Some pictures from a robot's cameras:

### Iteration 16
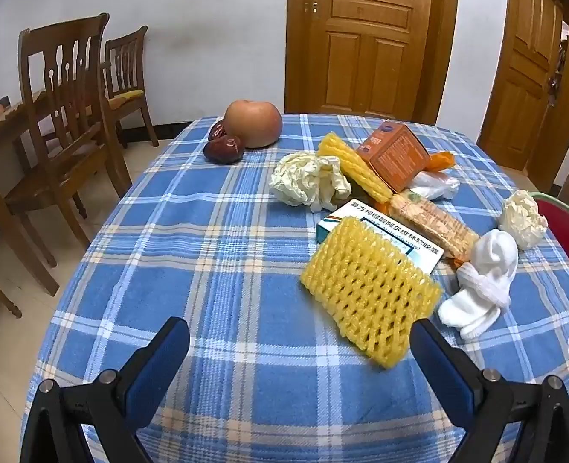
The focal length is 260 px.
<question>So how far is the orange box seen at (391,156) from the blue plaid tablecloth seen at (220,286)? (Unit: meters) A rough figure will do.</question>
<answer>0.17m</answer>

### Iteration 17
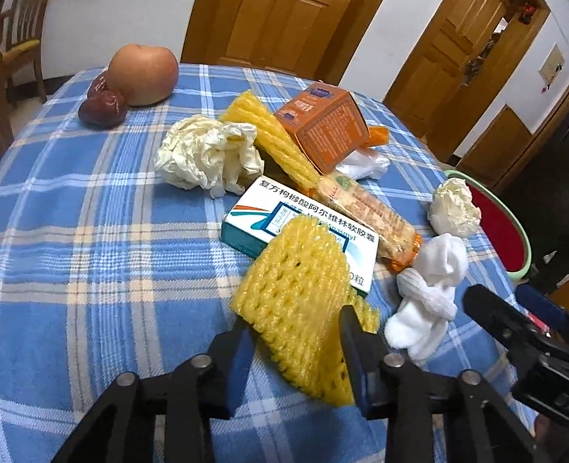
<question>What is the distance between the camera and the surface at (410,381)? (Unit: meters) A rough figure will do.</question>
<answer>0.06m</answer>
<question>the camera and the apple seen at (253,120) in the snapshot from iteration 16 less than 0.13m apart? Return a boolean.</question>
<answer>False</answer>
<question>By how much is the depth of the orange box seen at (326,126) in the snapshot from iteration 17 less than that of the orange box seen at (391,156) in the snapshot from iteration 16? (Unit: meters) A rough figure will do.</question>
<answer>0.04m</answer>
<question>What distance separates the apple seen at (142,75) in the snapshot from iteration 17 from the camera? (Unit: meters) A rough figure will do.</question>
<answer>0.18m</answer>
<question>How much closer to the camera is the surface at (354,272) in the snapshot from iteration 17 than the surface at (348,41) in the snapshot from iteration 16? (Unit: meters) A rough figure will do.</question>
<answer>1.22m</answer>
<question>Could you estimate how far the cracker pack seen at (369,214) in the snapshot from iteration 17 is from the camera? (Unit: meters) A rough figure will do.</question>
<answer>0.18m</answer>
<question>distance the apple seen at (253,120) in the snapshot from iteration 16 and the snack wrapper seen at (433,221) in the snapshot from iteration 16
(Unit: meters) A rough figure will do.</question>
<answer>0.23m</answer>
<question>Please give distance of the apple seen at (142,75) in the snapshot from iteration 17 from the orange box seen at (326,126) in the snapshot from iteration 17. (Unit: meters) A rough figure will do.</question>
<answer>0.18m</answer>
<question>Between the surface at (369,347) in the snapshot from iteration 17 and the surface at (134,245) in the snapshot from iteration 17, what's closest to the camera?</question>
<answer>The surface at (369,347) in the snapshot from iteration 17</answer>
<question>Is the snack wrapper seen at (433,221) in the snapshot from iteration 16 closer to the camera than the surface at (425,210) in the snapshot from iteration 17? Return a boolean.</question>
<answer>True</answer>
